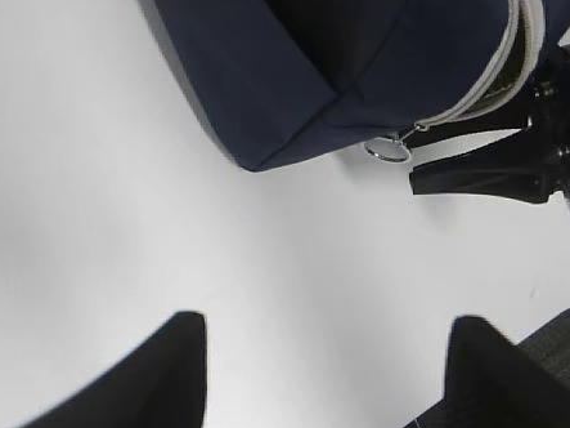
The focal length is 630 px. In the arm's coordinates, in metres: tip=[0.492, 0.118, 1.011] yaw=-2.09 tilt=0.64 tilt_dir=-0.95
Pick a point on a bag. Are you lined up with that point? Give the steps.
Bag: at (335, 26)
Going straight down, the gripper lands at: (195, 368)
Offset right in the image ≈ 0.031 m
Offset up in the image ≈ 0.132 m
Image right, in the arm's axes = (cos(yaw), sin(yaw)) = (cos(-2.09), sin(-2.09)) = (-0.496, -0.868)
Image up, in the arm's axes = (-sin(yaw), cos(yaw)) = (0.868, -0.496)
Move = offset right × image right + offset up × image up = 0.031 × (-0.496, -0.868) + 0.132 × (0.868, -0.496) = (0.099, -0.092) m
Target = tip + move = (0.492, 0.118) + (0.099, -0.092) = (0.591, 0.026) m
Distance to move = √(0.099² + (-0.092)²) = 0.135 m
Lined up (within 0.02 m)? 0.135 ≥ 0.02, so no
